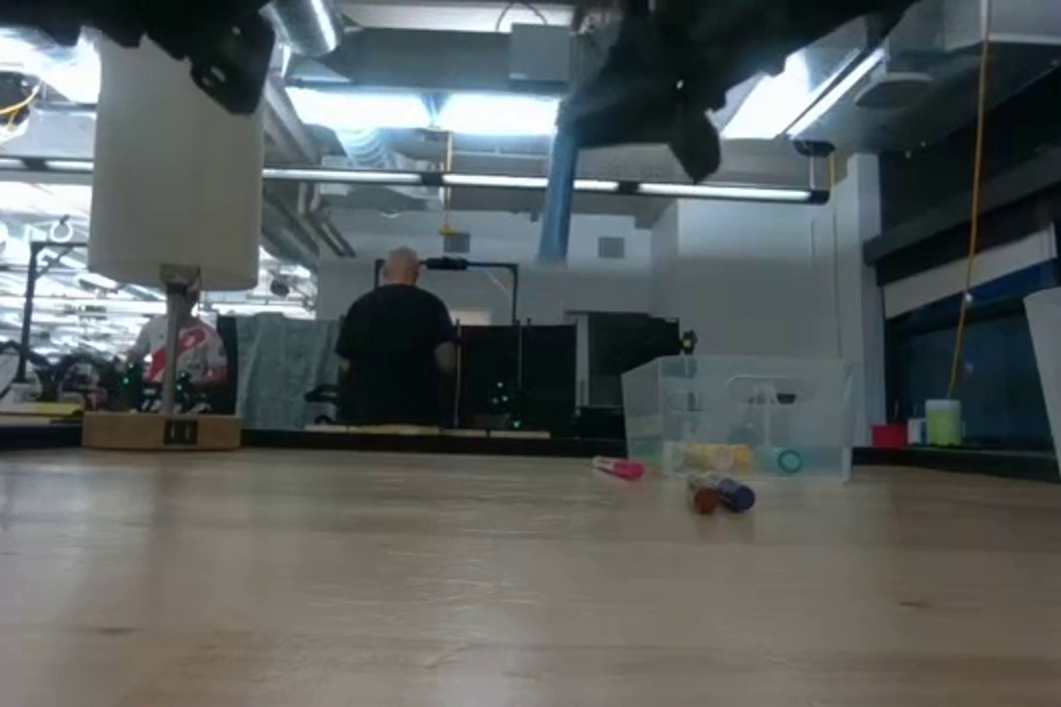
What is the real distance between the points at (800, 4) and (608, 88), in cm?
11.9
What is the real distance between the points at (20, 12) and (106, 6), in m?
0.05
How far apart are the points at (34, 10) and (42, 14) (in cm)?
0.3
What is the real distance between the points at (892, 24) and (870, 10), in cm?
1.9
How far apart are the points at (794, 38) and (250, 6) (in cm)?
31.3
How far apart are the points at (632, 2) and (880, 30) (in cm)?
15.9
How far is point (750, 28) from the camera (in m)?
0.39
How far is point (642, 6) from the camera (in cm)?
45.1
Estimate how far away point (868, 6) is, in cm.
40.0
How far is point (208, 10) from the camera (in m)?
0.29
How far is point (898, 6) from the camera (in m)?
0.38
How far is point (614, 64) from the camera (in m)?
0.41
